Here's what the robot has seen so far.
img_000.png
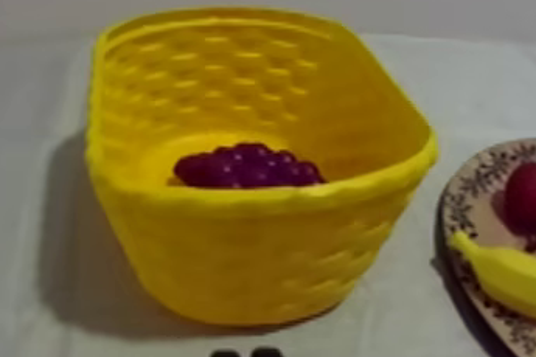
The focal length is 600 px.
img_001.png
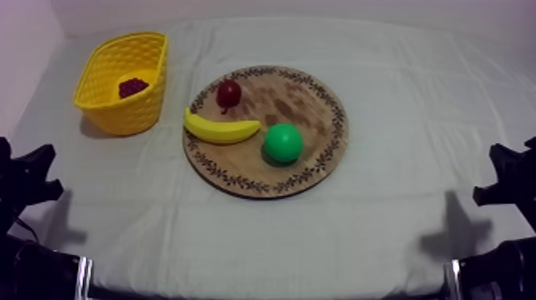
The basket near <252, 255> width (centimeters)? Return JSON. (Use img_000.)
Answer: {"result_cm": 17.6}
